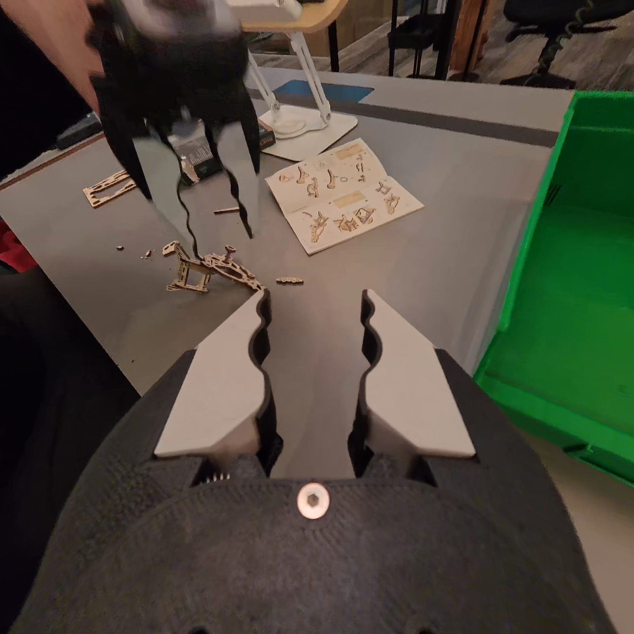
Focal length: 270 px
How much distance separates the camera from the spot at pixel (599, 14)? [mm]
about 1049 mm

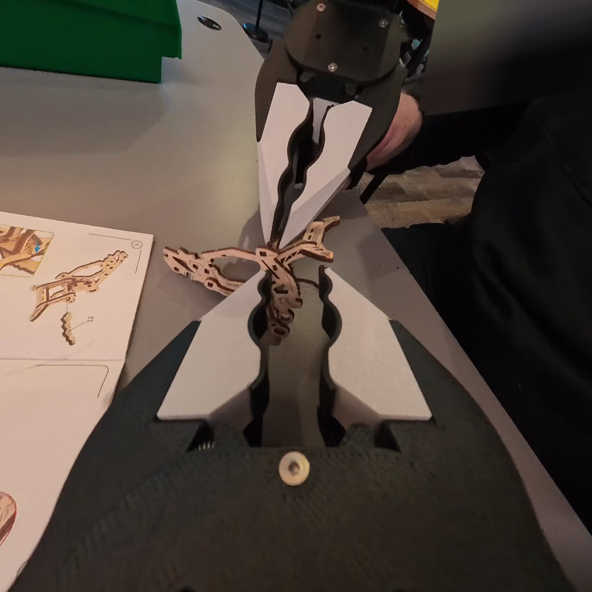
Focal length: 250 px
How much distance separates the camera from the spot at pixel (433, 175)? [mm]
about 2213 mm

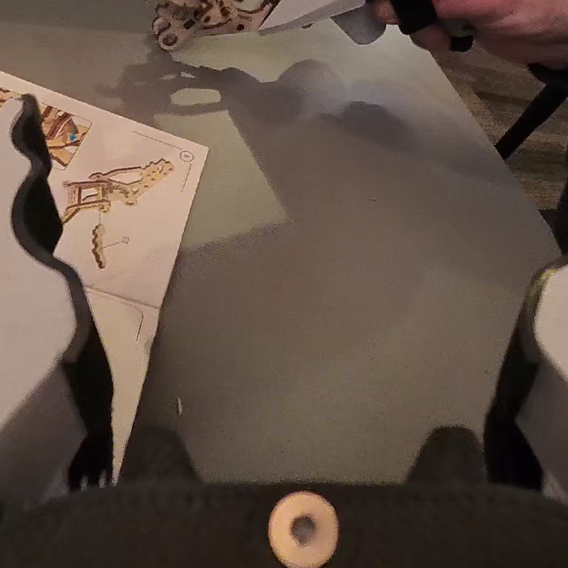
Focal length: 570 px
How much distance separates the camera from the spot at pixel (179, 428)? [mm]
about 198 mm

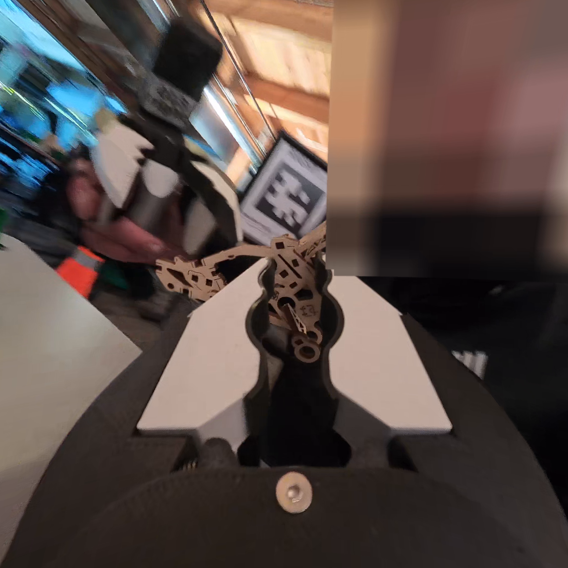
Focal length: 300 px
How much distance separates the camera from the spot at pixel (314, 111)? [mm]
about 4082 mm

